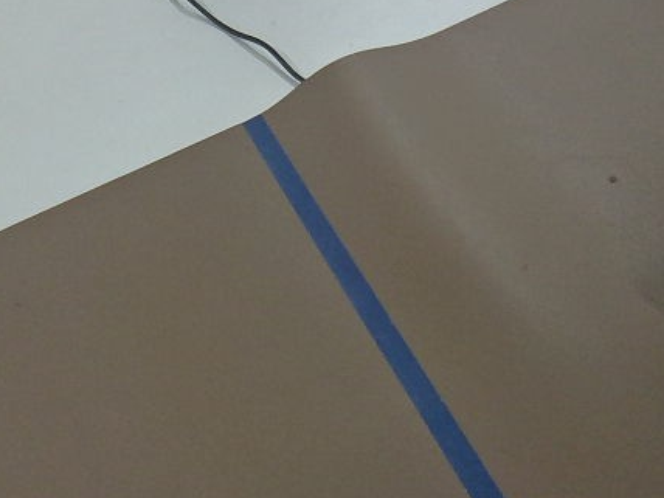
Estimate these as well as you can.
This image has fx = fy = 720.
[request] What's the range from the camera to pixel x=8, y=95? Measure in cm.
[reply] Maybe 52.4 cm.
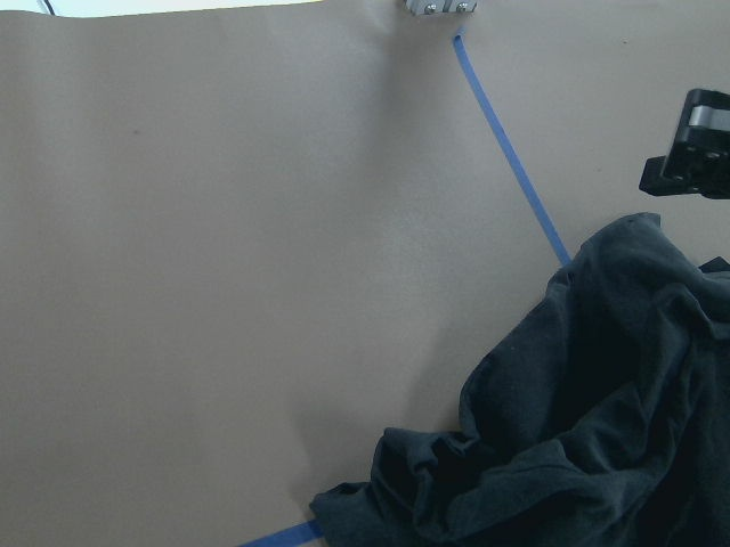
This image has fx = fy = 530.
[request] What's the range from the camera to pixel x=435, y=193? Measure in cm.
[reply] Maybe 40.4 cm.
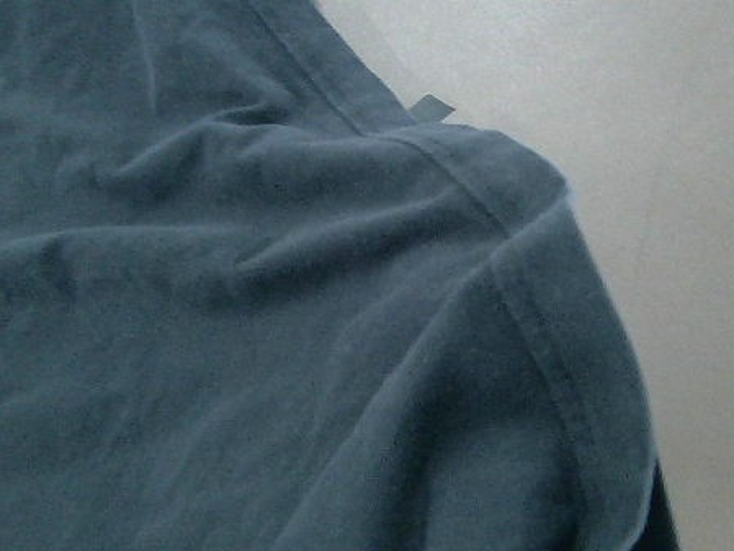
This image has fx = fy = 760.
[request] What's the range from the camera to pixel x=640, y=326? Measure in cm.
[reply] Maybe 27.8 cm.
